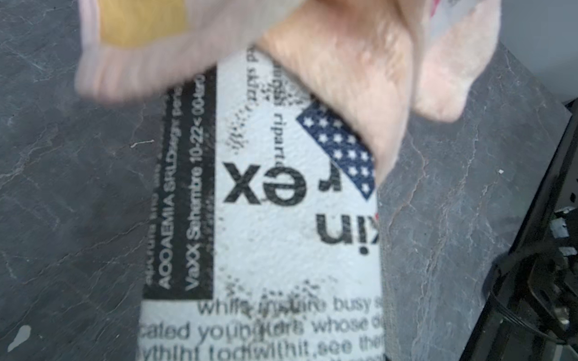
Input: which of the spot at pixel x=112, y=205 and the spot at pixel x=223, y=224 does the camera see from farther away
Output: the spot at pixel x=112, y=205
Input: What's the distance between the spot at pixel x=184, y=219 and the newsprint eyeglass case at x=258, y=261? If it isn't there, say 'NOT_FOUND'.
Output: approximately 0.019 m
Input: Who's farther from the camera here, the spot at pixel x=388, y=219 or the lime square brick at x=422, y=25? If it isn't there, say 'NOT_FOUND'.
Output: NOT_FOUND
